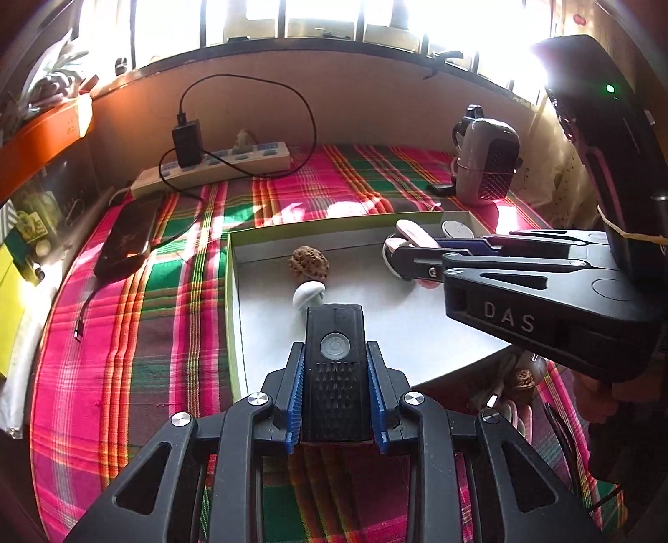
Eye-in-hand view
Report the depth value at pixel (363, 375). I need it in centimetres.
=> 10.1 cm or so.
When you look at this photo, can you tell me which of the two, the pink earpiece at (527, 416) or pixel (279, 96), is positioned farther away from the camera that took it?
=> Pixel (279, 96) is farther.
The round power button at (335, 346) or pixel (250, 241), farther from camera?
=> Farther: pixel (250, 241)
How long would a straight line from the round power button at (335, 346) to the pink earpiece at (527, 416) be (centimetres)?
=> That's roughly 14.9 cm.
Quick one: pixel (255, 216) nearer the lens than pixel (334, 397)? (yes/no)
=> No.
